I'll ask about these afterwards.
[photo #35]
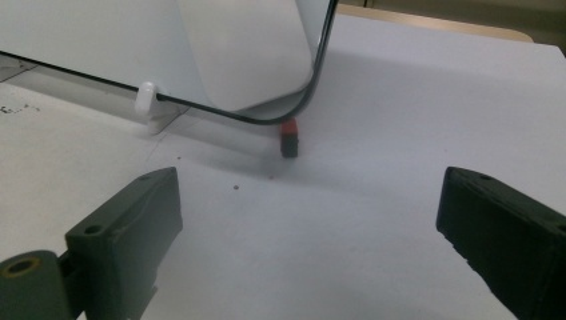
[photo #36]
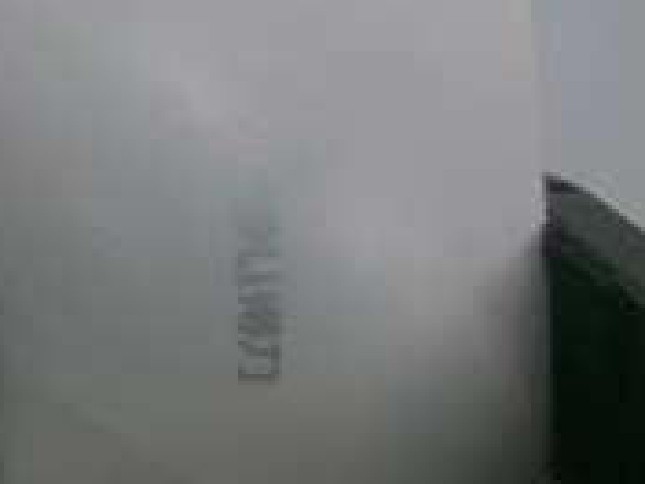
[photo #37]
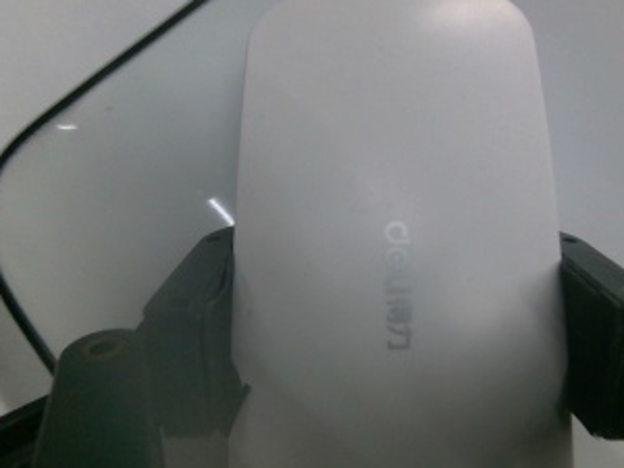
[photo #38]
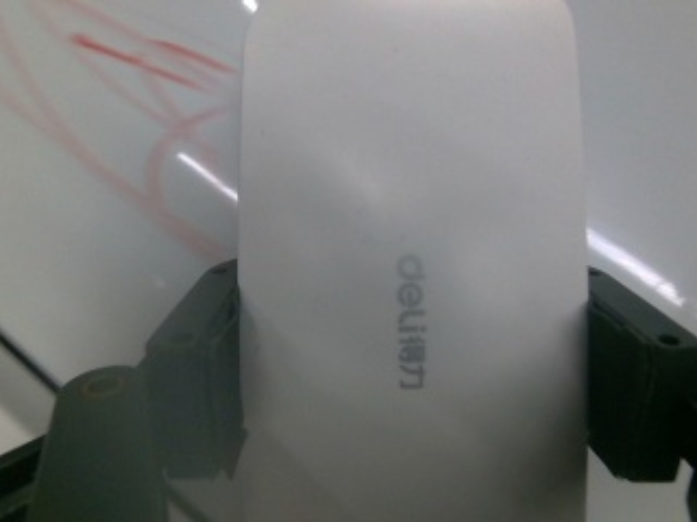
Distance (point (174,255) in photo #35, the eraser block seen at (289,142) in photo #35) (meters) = 0.093
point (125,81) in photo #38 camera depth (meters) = 0.120
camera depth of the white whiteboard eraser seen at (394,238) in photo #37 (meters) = 0.079
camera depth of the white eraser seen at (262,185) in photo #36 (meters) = 0.077
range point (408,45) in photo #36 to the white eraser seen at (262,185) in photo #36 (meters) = 0.021
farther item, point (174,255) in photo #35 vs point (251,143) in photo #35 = point (251,143) in photo #35
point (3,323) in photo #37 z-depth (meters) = 0.143
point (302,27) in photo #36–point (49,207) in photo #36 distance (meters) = 0.031
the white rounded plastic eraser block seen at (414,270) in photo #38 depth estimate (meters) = 0.080
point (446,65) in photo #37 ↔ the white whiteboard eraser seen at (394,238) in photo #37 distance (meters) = 0.037
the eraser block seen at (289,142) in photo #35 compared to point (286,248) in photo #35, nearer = point (286,248) in photo #35
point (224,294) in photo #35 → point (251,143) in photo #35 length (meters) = 0.101
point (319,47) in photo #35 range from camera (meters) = 0.163
